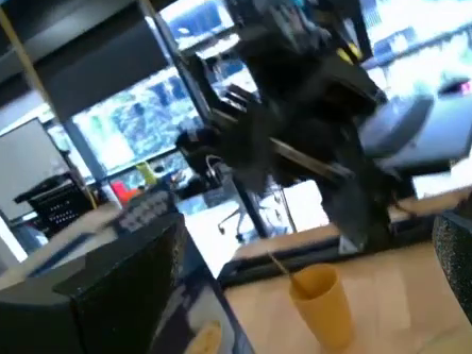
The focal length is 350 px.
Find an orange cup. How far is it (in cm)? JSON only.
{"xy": [316, 303], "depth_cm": 47.1}
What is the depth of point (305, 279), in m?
0.53
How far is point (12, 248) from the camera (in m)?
3.67
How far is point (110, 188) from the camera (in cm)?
230.6
